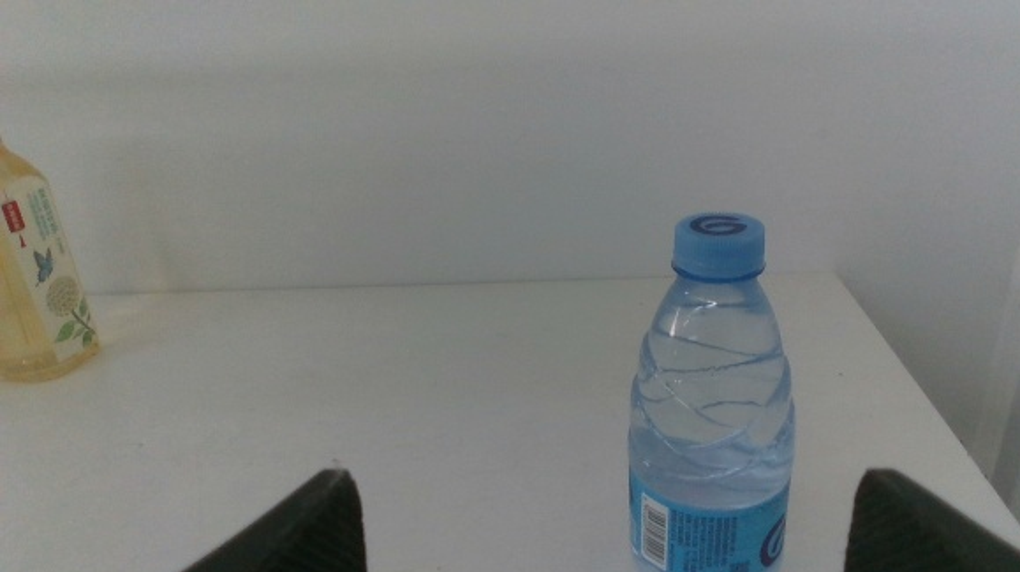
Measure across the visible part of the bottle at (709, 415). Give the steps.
Real size: about 5.9 cm
Edges: (631, 415), (793, 415)
Size in pixels = 793 - 631 = 162 px
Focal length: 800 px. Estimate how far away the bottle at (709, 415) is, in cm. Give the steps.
Distance = focal length * real size / size in pixels = 800 * 5.9 / 162 = 29.1 cm
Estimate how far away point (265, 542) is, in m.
0.092
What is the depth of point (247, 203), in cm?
63.0
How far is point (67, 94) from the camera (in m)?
0.590
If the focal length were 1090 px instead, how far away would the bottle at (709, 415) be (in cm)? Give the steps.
Distance = focal length * real size / size in pixels = 1090 * 5.9 / 162 = 39.7 cm
